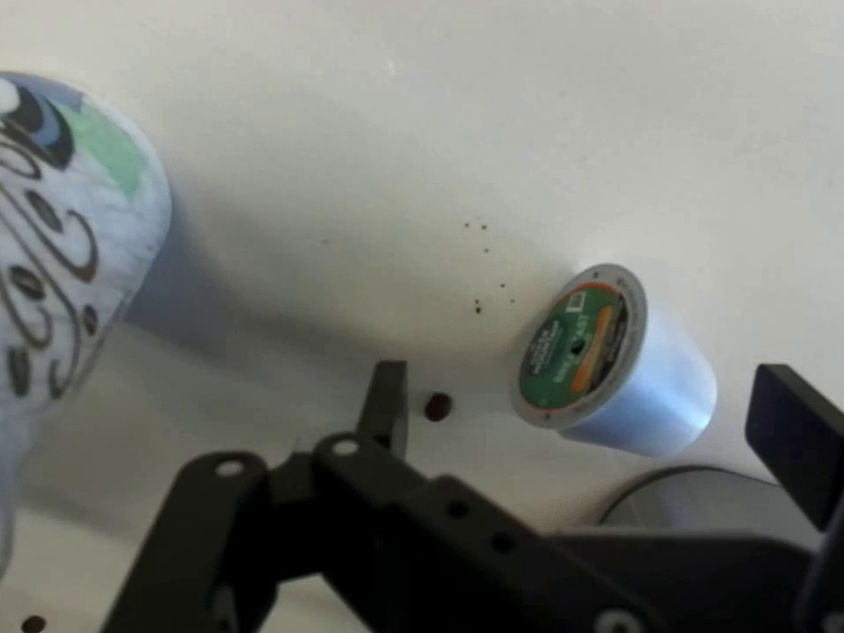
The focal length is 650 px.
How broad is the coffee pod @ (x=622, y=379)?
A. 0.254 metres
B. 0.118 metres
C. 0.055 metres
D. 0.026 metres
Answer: C
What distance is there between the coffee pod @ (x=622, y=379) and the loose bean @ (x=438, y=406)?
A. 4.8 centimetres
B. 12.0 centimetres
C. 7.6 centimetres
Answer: C
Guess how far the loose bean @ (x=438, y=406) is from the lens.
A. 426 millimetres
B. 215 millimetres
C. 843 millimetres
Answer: B
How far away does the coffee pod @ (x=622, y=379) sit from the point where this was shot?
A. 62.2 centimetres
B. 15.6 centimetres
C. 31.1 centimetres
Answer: B
